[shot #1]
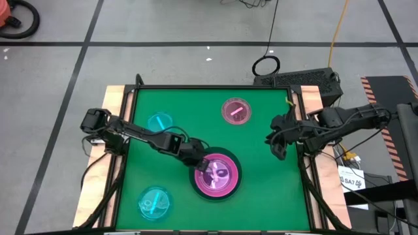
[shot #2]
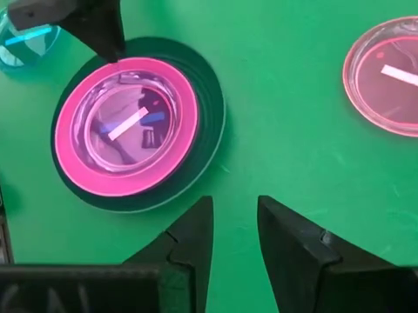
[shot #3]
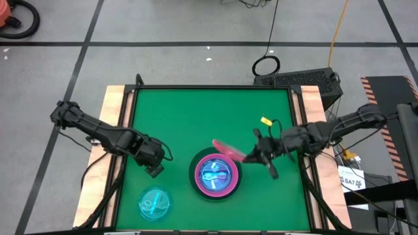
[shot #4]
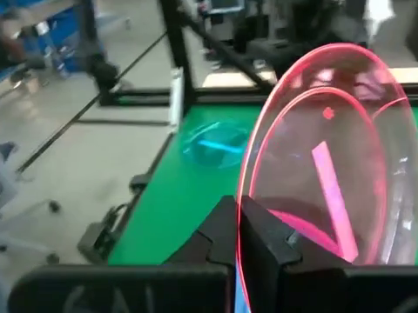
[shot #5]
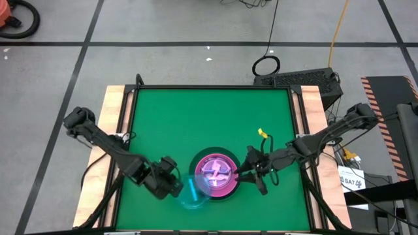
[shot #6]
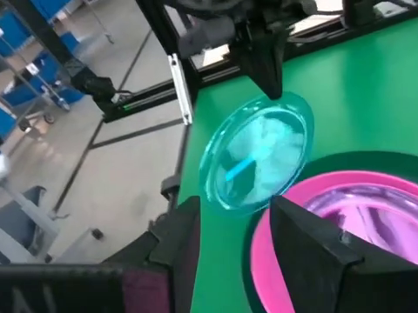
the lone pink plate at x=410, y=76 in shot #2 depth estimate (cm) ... 33.9
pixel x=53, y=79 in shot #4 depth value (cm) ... 331.9
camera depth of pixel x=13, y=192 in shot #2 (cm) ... 41.2
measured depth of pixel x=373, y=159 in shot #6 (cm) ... 31.7
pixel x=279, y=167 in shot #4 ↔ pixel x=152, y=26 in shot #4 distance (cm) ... 458.4
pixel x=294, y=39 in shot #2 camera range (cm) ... 38.7
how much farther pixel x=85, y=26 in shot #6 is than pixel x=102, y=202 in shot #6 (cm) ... 283.7
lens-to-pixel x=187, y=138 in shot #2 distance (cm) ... 33.4
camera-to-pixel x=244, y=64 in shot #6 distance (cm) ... 32.7
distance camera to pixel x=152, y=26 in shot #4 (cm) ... 420.2
